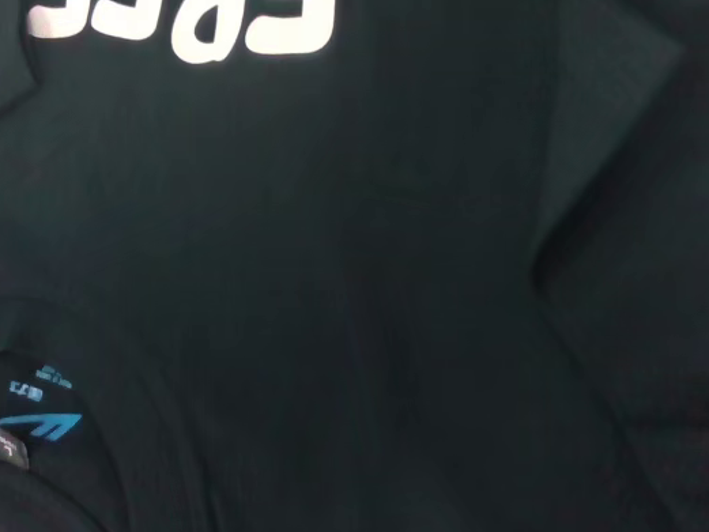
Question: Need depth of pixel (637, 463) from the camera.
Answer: 0.21 metres.

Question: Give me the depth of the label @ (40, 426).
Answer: 0.30 metres.

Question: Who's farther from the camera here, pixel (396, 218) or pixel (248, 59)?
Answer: Pixel (248, 59).

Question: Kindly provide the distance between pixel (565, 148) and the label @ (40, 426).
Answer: 0.21 metres.

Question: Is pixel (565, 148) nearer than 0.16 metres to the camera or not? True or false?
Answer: False.

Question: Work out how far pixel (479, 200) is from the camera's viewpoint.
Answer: 0.24 metres.

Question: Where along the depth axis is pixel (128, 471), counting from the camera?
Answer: 0.28 metres.

